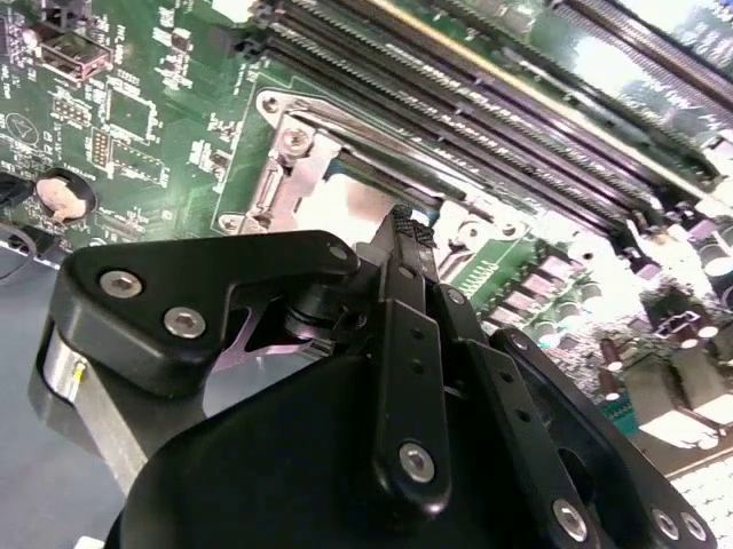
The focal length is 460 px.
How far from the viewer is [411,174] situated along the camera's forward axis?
15.4cm

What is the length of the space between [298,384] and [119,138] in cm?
14.0

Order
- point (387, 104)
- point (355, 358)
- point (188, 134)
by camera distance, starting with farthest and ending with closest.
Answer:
point (188, 134) > point (387, 104) > point (355, 358)

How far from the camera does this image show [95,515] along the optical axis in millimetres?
156

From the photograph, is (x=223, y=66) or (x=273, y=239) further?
(x=223, y=66)

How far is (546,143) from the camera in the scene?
0.143m

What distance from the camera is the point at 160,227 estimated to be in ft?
0.632

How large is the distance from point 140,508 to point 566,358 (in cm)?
19.4

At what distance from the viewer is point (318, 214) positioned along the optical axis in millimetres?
166

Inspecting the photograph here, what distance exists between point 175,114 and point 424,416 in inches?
5.45

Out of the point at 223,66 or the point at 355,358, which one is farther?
the point at 223,66

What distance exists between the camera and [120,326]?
67 millimetres

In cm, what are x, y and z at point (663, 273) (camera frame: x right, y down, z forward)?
(11.2, 0.1, 16.8)

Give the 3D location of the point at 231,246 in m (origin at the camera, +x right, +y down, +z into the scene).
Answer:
(-0.028, -0.005, 0.096)

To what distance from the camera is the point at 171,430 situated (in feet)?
0.221

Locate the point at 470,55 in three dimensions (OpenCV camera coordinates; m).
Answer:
(0.030, -0.061, 0.128)

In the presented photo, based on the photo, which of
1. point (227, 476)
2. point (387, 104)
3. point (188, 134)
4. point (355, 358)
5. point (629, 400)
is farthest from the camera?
point (629, 400)

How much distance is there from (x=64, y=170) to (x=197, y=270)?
0.450 feet

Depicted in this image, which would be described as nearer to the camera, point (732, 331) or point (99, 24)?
point (99, 24)

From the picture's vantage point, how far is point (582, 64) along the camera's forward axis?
126mm

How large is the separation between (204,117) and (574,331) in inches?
6.66

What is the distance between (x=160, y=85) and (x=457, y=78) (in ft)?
0.320

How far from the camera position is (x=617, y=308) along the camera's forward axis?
18.2 cm
